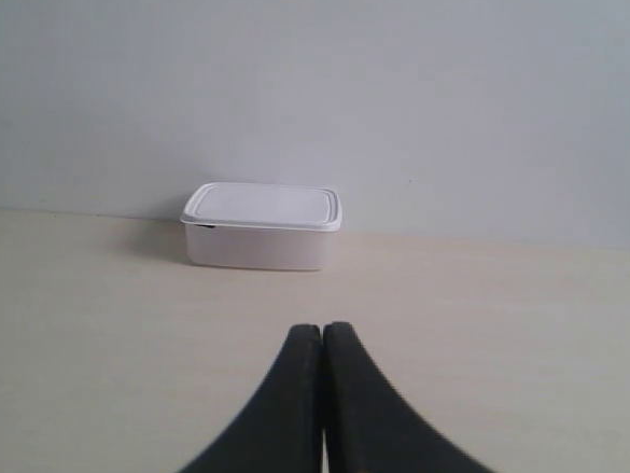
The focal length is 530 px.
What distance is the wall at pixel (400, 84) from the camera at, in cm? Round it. 65 centimeters
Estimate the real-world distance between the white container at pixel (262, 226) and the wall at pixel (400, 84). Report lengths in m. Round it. 0.25 meters
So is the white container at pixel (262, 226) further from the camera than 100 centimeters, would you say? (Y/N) N
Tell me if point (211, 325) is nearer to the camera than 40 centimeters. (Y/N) N
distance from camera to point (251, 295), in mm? 580 millimeters
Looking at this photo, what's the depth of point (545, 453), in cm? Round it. 40 centimeters
